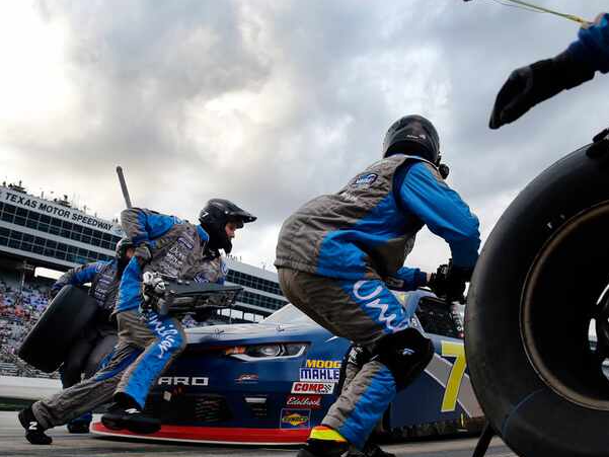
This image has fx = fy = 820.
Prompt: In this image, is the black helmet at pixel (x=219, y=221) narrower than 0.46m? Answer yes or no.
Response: Yes

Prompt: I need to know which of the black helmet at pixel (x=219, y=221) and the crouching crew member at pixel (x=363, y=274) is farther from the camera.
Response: black helmet

